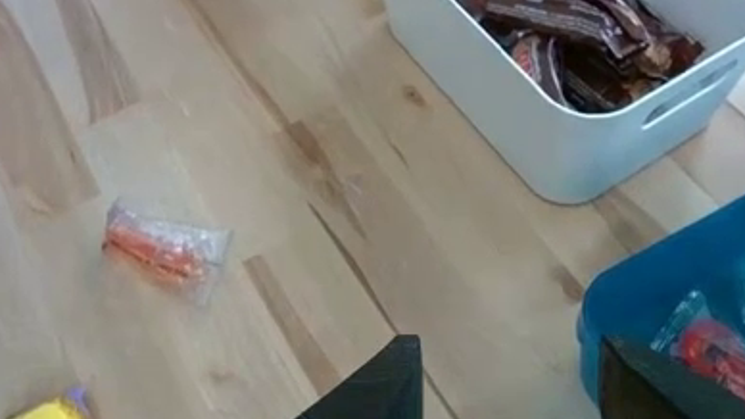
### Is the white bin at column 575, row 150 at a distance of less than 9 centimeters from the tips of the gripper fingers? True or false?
false

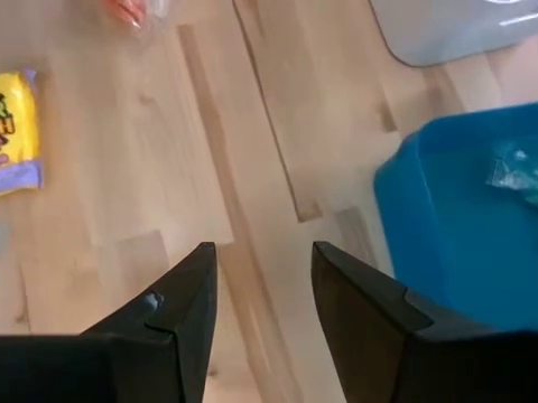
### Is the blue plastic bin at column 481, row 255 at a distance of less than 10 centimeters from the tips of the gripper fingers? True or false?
false

